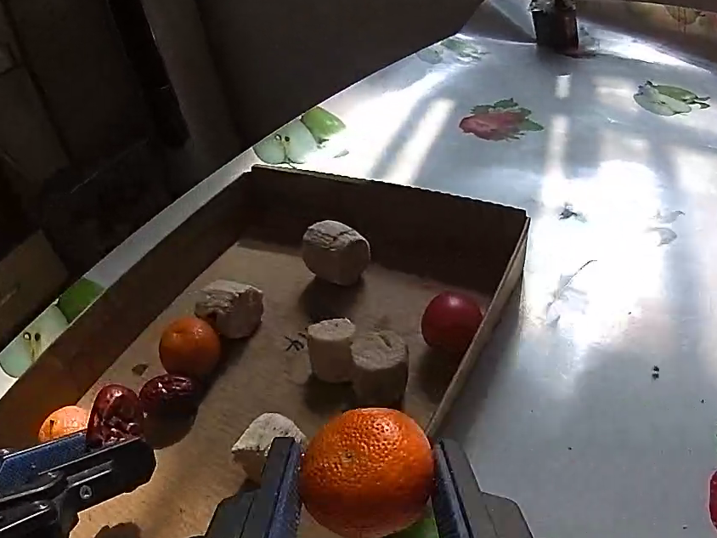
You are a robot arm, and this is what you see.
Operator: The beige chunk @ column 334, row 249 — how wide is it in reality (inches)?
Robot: About 1.5 in, judging by the image.
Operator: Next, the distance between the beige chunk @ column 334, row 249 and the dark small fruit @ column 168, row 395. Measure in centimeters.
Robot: About 11.3 cm, straight-line.
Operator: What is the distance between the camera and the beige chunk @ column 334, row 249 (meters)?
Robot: Its depth is about 0.273 m.
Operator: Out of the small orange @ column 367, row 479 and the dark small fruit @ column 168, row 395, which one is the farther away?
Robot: The dark small fruit.
